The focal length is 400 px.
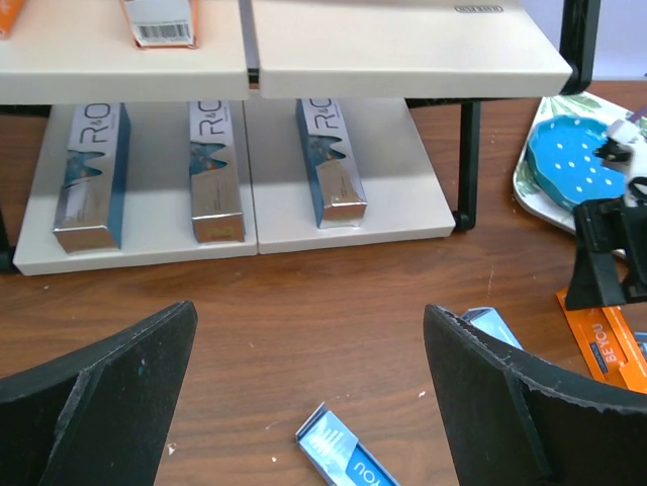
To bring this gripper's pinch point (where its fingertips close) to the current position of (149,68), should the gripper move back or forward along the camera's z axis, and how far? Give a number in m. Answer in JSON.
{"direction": "forward", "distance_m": 0.081}

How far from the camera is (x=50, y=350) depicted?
35.9cm

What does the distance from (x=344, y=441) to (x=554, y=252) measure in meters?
0.35

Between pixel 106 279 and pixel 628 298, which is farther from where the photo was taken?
pixel 106 279

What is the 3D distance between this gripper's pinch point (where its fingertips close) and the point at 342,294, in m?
0.28

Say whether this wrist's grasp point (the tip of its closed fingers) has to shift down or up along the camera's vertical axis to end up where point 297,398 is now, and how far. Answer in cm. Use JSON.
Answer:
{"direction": "down", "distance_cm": 11.8}

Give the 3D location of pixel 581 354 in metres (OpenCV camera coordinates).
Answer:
(0.276, 0.119, 0.428)

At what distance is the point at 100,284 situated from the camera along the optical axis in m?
0.40

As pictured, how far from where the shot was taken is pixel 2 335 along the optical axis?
14.20 inches

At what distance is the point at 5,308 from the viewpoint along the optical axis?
1.223 feet

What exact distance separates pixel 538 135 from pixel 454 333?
1.845ft

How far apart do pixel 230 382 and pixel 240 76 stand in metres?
0.27

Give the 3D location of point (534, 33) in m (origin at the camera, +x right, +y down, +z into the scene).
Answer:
(0.162, -0.168, 0.308)

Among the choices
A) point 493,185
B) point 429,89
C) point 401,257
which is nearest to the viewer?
point 429,89

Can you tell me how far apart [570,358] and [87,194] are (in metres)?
0.52

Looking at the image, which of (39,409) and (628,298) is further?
(628,298)

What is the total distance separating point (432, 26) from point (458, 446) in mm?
293

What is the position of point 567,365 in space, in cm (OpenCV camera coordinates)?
(25.6, 12.8, 42.0)

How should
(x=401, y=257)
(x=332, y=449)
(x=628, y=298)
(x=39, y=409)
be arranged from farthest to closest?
(x=401, y=257)
(x=628, y=298)
(x=332, y=449)
(x=39, y=409)

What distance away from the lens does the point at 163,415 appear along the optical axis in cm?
11.8

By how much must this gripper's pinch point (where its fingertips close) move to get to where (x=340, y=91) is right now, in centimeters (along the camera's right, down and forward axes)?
(1.5, -12.7, 11.3)

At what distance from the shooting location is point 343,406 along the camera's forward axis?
36.9cm

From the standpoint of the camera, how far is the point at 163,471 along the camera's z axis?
0.32 m

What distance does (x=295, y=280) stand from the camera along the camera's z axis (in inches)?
16.82

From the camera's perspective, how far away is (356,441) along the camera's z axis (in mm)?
327

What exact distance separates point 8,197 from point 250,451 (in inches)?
14.77
